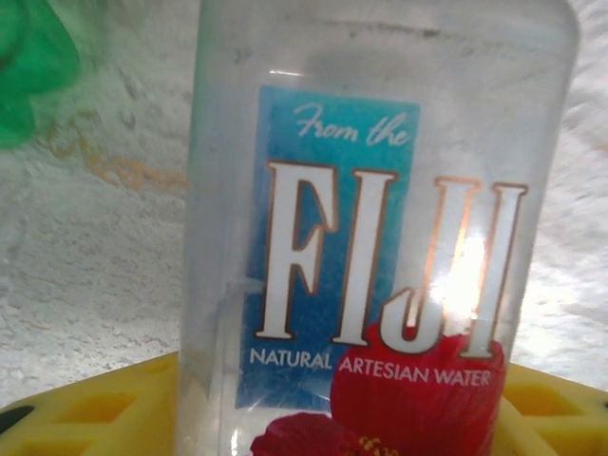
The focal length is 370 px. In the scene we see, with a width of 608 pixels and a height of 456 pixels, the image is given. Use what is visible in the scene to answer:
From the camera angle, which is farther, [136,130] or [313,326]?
[136,130]

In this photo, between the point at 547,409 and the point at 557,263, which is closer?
the point at 547,409

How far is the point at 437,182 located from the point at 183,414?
5.7 centimetres

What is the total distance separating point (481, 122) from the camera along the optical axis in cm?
5.7

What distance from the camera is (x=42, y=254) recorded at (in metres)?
0.131

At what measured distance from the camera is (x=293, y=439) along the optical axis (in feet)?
0.189

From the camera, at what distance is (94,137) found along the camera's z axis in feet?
0.408

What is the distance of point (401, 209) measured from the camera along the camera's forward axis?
0.056 m

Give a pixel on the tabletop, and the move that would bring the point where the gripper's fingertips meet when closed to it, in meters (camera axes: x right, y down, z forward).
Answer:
(95, 266), offset (-0.077, -0.022, 0.039)

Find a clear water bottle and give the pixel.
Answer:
(380, 237)

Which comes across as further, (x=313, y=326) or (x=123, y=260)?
(x=123, y=260)

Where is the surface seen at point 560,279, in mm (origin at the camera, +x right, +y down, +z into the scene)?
(90, 18, 131)

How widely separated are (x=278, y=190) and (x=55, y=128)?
0.109 meters

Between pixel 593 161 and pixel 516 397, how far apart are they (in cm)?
9.6

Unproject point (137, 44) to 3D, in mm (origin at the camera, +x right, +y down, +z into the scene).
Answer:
(-55, -60, 119)

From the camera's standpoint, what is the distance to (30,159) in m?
0.125

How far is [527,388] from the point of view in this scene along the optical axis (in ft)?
0.227

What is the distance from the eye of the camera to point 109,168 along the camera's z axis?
0.126 m

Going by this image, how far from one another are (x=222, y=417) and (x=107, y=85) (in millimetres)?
112
